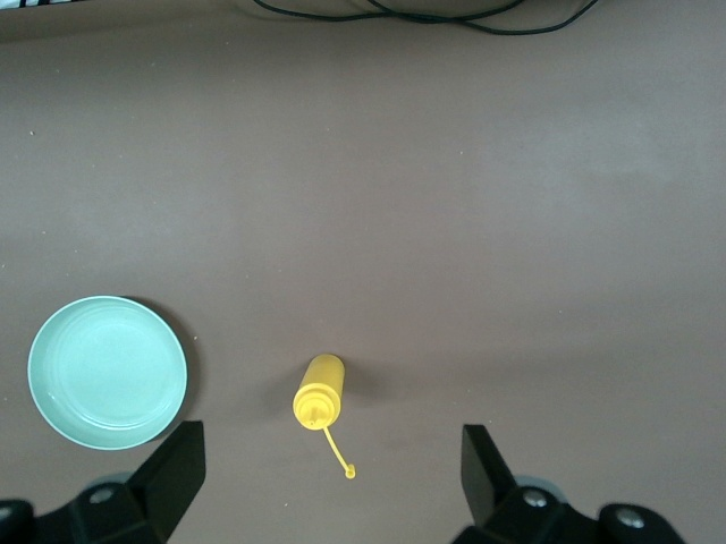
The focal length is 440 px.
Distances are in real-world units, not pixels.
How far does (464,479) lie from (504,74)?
0.545m

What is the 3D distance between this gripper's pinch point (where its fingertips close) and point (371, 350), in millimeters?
415

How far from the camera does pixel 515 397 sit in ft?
1.911

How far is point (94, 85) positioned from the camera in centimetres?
55.1

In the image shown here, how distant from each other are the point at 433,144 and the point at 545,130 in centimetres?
14.5

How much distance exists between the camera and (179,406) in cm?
55.4

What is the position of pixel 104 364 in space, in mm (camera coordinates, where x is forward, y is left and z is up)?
(567, 340, -118)

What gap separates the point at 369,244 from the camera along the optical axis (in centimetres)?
56.8

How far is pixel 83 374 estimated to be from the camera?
1.859 feet

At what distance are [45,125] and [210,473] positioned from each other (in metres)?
0.499

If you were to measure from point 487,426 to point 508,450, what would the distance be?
45 millimetres

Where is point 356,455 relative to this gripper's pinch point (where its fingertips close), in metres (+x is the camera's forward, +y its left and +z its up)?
(0.422, 0.001, -0.183)

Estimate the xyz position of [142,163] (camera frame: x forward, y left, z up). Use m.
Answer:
(0.557, 0.286, 0.141)

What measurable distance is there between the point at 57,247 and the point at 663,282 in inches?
31.28

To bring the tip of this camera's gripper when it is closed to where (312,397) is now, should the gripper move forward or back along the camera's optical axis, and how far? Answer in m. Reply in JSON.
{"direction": "forward", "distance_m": 0.267}

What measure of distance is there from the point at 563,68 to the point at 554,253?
0.778ft

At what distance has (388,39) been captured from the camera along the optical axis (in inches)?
21.75

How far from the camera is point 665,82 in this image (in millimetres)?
560

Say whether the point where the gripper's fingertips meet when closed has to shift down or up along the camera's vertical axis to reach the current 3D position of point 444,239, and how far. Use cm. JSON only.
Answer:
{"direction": "up", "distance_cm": 10.4}

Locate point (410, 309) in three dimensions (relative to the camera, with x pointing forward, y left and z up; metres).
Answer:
(0.574, -0.058, -0.047)

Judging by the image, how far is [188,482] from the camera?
13.7 centimetres

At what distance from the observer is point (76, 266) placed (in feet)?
1.852
